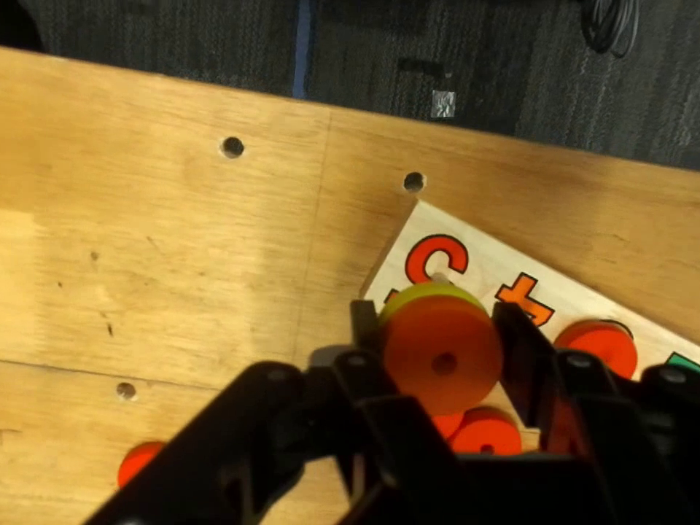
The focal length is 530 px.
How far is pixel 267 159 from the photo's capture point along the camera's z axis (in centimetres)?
23.0

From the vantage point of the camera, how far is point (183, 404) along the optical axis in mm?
266

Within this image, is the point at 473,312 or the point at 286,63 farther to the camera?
the point at 286,63

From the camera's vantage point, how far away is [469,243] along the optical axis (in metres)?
0.232

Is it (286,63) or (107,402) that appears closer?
(107,402)

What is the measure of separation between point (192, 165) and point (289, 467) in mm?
152

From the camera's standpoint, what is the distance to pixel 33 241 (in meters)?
0.238

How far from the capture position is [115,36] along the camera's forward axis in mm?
1003

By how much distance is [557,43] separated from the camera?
1039 millimetres

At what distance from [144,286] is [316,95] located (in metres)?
0.873

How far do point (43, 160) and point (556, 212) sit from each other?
0.225 m

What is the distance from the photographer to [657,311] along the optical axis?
0.258 m

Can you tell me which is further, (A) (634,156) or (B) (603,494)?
(A) (634,156)

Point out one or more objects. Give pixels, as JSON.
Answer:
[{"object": "yellow ring", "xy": [428, 292]}, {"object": "orange ring", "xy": [443, 364]}]

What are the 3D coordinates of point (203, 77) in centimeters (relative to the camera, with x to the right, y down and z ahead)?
(-28.4, -35.7, 103.1)

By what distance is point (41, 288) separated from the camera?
0.245 meters

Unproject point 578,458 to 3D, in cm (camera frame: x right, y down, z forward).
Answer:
(4.0, 3.4, 9.4)

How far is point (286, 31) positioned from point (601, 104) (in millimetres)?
635
